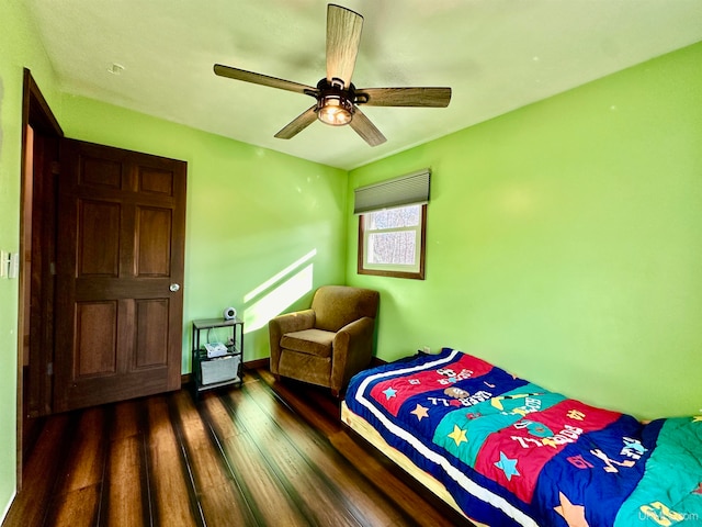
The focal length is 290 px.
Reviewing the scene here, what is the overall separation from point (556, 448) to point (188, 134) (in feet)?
11.8

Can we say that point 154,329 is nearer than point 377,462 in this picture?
No

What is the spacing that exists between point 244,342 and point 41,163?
2193 millimetres

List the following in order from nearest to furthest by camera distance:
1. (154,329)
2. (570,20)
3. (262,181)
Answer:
(570,20), (154,329), (262,181)

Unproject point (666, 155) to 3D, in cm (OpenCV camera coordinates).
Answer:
(176, -60, 165)

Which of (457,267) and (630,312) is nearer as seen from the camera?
(630,312)

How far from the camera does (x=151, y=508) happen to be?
4.73 ft

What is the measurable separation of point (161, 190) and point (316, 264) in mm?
1790

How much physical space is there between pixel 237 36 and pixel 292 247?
2.15 metres

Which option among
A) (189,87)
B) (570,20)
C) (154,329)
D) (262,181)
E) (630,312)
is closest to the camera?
(570,20)

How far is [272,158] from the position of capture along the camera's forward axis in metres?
3.34

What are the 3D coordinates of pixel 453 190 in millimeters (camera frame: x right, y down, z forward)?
(946, -673, 2721)

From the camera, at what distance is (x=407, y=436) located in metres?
1.79

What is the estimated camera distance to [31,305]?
213 cm

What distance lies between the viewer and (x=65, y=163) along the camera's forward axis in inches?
86.5

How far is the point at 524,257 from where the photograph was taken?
7.36 ft

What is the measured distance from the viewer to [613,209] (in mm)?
1831

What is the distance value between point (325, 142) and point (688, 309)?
9.68ft

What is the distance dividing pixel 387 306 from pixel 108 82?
3067 mm

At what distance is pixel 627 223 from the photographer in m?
1.78

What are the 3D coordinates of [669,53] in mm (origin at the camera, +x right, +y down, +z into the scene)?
(1774, -1170, 1642)

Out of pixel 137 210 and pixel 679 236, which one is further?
pixel 137 210

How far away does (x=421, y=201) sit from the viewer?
9.64 feet
